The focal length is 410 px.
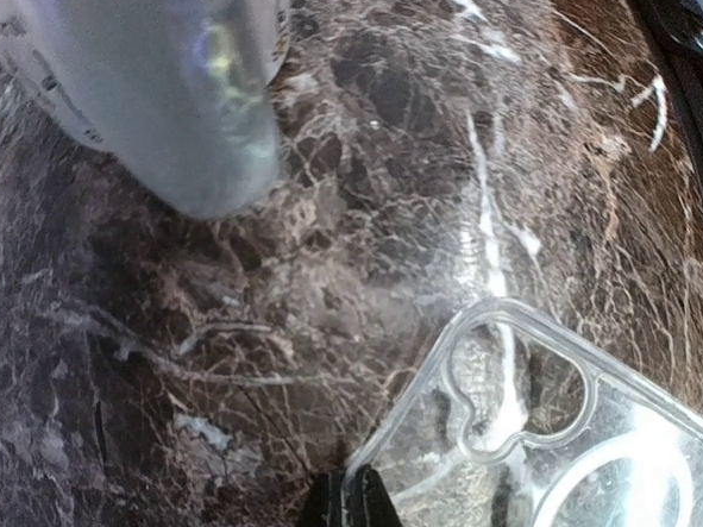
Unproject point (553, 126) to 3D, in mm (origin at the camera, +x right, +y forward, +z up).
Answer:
(74, 131, 50)

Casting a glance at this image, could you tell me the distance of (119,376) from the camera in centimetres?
9.6

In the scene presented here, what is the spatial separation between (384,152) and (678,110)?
0.158m

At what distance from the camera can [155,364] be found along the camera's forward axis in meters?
0.099

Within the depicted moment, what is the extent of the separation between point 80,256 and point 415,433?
109mm

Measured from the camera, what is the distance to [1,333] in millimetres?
94

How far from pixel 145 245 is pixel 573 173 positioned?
14.1 centimetres

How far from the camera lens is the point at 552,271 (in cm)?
11.7

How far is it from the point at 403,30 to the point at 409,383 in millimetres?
121

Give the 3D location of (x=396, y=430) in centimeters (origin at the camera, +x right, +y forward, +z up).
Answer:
(1.2, 10.2, -4.4)

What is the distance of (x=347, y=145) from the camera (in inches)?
4.69

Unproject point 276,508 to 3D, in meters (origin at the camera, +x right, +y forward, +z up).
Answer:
(-0.019, 0.093, -0.065)

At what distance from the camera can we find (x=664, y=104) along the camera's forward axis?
0.476 feet

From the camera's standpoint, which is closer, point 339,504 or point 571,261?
point 339,504

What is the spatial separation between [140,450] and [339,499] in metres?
0.055

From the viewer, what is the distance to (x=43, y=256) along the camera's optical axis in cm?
10.1

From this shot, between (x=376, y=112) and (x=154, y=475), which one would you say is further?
(x=376, y=112)

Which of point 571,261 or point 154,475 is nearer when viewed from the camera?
point 154,475

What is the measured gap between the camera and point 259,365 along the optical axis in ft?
0.334

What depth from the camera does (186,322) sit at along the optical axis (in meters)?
0.102

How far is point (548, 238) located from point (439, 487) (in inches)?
3.22
